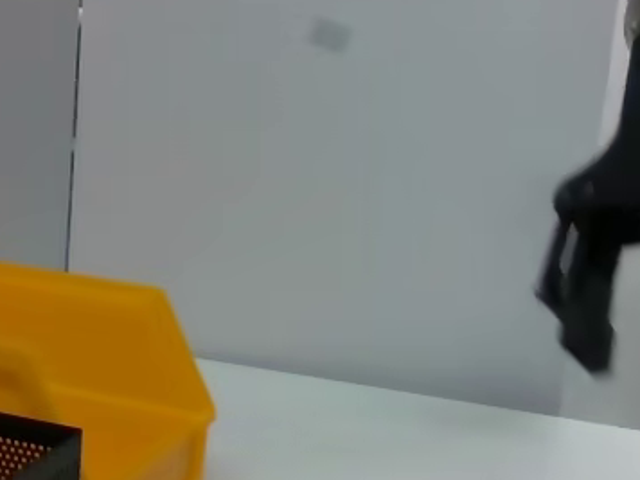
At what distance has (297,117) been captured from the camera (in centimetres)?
84.2

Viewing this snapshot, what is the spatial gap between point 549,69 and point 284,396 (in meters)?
0.303

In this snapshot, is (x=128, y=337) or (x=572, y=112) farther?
(x=572, y=112)

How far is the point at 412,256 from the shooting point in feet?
2.778

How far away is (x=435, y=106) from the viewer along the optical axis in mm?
827

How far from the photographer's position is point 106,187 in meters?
0.870

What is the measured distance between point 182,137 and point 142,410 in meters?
0.348

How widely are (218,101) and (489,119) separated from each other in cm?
20.4

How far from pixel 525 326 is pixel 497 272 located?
4.6 cm

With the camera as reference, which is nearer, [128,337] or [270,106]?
[128,337]

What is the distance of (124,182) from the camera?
0.868 metres

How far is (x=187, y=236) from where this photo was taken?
86.8cm

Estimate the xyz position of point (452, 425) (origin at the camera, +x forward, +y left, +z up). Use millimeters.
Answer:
(771, -91, -129)

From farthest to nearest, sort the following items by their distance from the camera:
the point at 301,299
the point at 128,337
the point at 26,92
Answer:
the point at 301,299 > the point at 26,92 > the point at 128,337

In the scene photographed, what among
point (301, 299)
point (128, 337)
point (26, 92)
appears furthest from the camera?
point (301, 299)

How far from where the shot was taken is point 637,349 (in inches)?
100.80

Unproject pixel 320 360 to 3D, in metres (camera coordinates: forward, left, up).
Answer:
(0.870, -0.001, -0.096)

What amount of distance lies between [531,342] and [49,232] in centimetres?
37.9

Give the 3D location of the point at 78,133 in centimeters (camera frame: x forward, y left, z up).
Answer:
(86.6, 19.3, 8.6)

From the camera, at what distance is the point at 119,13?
2.779ft

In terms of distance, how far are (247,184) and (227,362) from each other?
0.146m

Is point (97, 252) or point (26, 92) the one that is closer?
point (26, 92)

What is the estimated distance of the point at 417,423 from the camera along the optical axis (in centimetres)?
76.8
